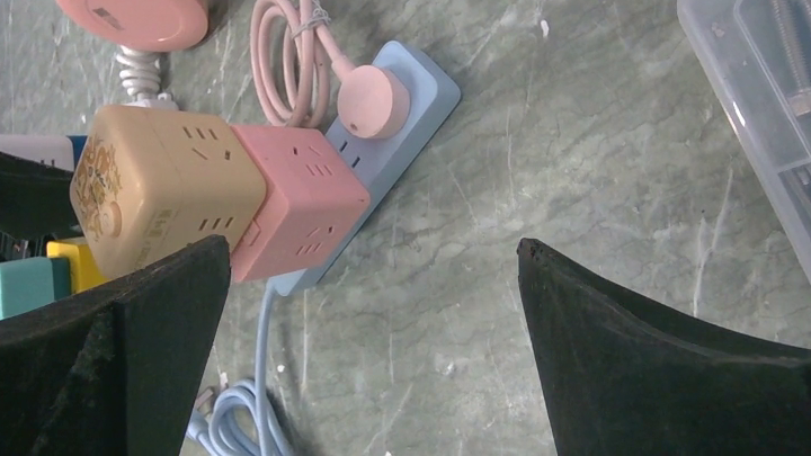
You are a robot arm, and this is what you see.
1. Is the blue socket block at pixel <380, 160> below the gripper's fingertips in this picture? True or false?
False
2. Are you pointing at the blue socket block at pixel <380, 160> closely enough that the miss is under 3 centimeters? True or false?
False
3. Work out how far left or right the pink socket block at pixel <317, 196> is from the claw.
Left 2.9 centimeters
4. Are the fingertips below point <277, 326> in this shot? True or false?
False
